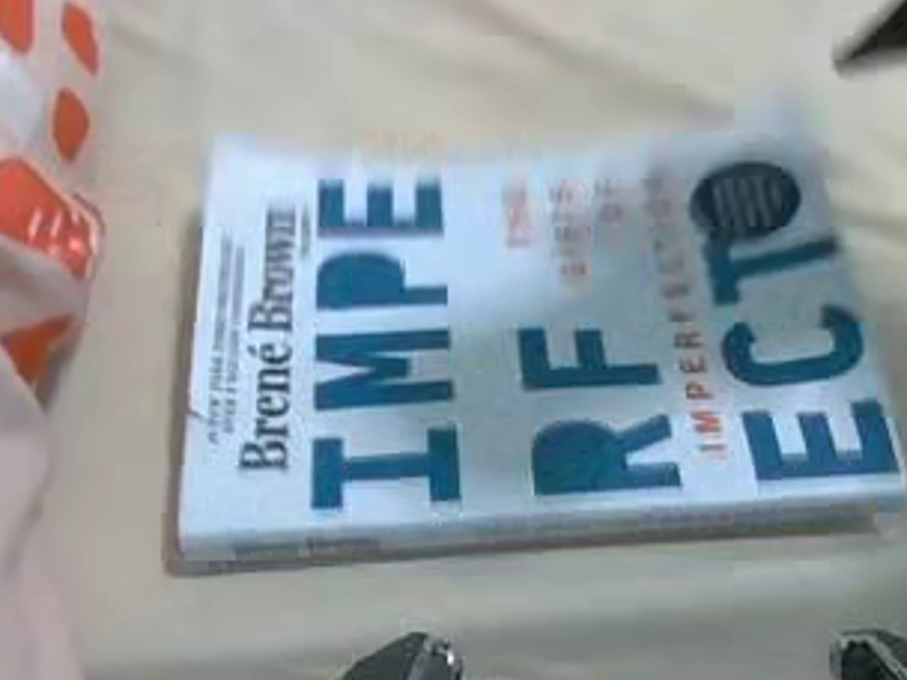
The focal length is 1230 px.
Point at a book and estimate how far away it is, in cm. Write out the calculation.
Position in the image: (598, 344)
Edge pixels: (193, 354), (870, 338)
Size in the image = √((870 - 193)² + (354 - 338)²) = 677 px
Actual size ≈ 19.0 cm
Depth = focal length · actual size / size in the image = 1230 · 19.0 / 677 = 34.5 cm
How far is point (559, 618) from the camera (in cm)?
32.0
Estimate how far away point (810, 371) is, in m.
0.346
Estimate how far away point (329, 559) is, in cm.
31.8
